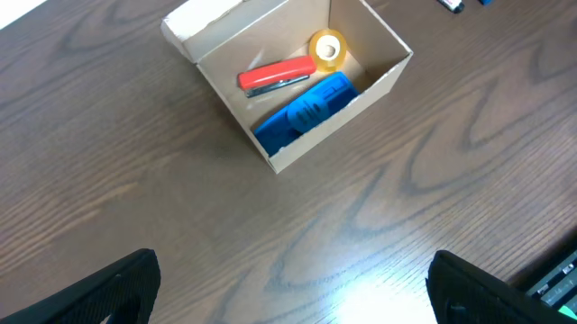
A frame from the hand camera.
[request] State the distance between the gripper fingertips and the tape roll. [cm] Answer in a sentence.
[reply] It's 36.1 cm.
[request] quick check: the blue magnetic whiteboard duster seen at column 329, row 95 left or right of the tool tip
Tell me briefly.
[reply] Looks like right.
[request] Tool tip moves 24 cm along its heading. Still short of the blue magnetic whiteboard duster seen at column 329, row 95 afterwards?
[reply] Yes
